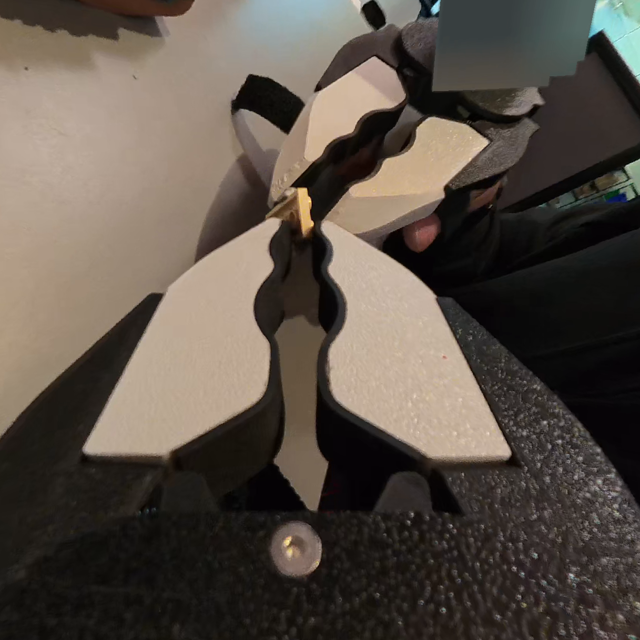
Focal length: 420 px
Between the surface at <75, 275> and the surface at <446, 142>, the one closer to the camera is the surface at <75, 275>.
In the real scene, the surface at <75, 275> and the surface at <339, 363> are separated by 10 centimeters, point to point.
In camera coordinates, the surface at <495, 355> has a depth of 8 centimeters.
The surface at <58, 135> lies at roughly 14 centimeters from the camera.
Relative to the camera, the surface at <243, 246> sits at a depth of 11 centimeters.
